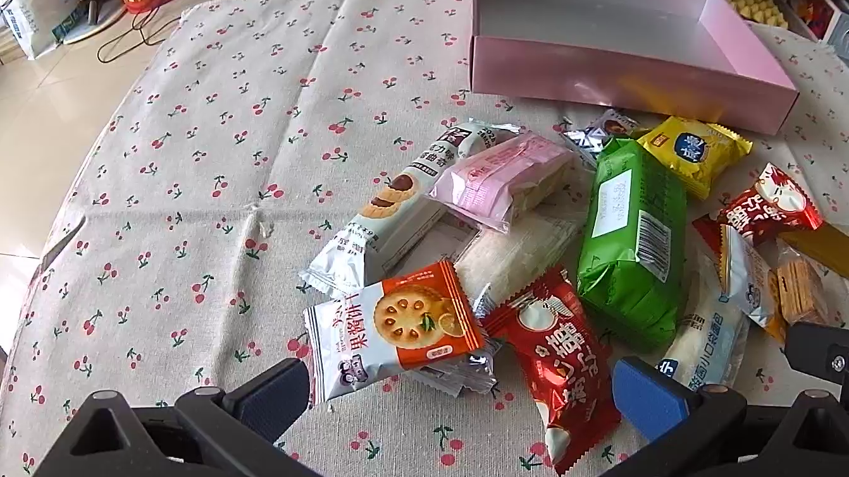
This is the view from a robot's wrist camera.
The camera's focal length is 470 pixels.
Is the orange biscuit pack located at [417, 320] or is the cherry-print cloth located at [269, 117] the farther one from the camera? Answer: cherry-print cloth
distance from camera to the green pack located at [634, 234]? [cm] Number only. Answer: 20
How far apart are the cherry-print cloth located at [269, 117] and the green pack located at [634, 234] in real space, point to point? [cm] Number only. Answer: 26
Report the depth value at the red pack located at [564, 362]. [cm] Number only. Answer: 18
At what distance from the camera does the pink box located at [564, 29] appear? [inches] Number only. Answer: 15
